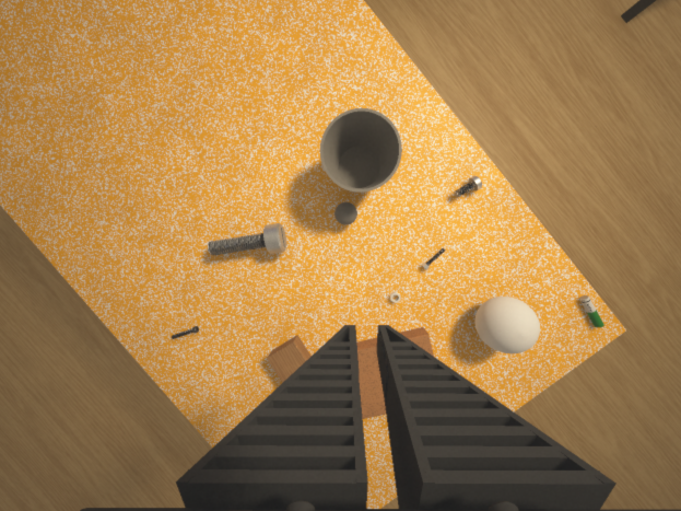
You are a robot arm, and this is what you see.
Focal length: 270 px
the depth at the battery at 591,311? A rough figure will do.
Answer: roughly 348 mm
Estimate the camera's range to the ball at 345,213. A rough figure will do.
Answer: roughly 333 mm
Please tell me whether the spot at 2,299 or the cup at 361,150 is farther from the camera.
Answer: the spot at 2,299
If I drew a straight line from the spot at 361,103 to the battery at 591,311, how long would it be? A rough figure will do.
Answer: roughly 406 mm
